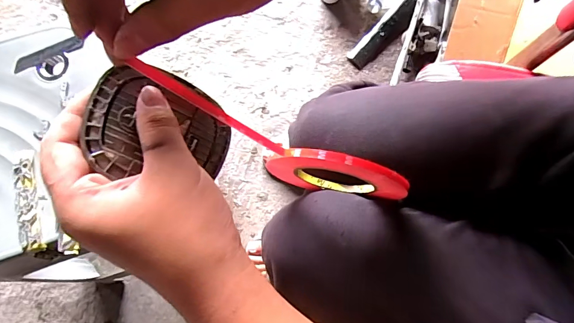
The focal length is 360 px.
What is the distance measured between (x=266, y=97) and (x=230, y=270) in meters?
0.845

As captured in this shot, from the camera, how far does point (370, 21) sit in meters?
1.046

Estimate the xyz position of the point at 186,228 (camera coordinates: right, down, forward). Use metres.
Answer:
(-0.051, 0.034, 0.185)

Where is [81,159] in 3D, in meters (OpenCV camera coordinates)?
(-0.113, -0.001, 0.200)

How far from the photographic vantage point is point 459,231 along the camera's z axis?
352 mm

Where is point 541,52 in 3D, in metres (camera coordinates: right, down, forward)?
(0.348, -0.150, 0.496)

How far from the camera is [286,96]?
100.1cm

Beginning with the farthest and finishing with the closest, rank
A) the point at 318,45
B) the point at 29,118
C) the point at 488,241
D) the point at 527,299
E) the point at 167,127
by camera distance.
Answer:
the point at 318,45 > the point at 29,118 > the point at 488,241 > the point at 527,299 > the point at 167,127

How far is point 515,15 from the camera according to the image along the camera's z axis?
0.913m

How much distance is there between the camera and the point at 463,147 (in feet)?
1.175

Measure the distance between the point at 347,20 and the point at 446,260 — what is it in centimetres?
87.3

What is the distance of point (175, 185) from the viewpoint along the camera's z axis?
18.9 cm

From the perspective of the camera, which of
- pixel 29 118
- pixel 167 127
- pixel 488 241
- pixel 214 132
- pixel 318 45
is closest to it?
pixel 167 127

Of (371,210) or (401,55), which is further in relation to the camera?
(401,55)

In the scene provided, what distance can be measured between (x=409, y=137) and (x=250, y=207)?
62.0 centimetres

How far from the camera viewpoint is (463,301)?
0.311 meters

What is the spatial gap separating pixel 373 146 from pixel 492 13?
78.5 cm

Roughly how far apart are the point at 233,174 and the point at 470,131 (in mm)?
673

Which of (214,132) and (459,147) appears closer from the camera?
(214,132)

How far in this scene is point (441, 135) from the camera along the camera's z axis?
1.184 ft

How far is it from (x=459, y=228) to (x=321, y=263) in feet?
0.461

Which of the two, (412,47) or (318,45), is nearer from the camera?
(412,47)

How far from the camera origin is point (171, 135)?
0.662 ft
